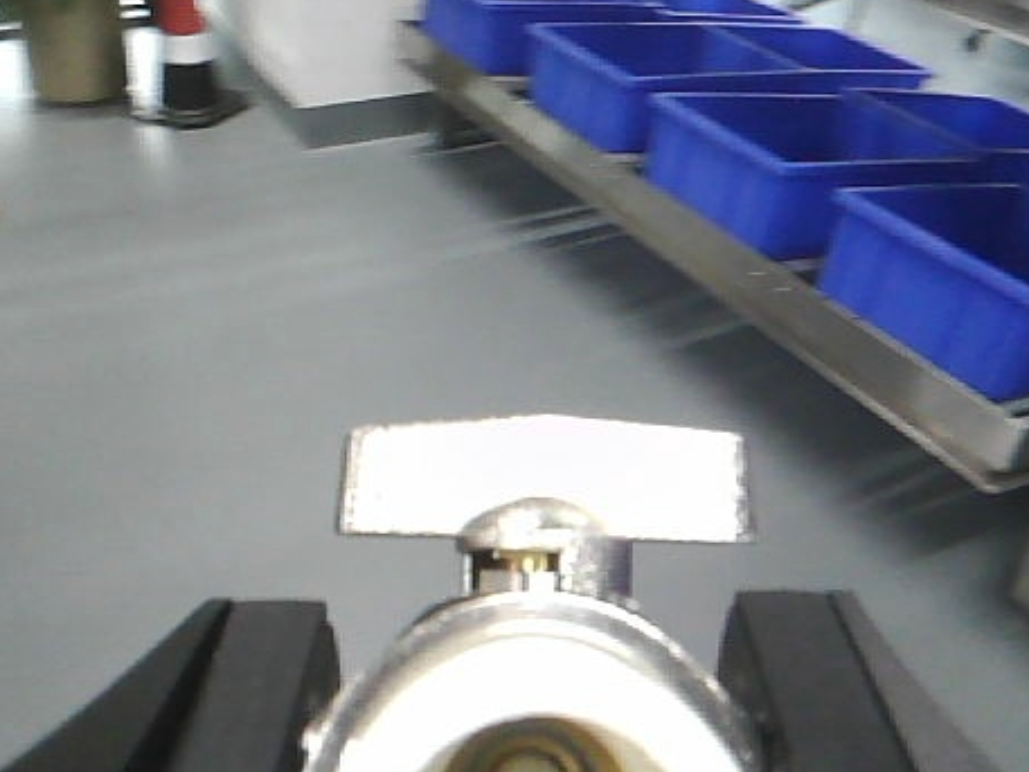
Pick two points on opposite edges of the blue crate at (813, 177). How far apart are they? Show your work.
Real span ≈ 53.5 cm
Edge pixels: (647, 173), (957, 181)
Span in the image = √((957 − 647)² + (181 − 173)²) = 310 px
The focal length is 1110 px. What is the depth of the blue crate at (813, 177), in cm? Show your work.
Distance = focal length × real span / span in the image = 1110 × 53.5 / 310 = 191.6 cm
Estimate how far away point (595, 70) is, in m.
2.24
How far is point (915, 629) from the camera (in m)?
1.57
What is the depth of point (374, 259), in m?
2.49
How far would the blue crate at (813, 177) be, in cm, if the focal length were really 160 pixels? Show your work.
Distance = focal length × real span / span in the image = 160 × 53.5 / 310 = 27.6 cm
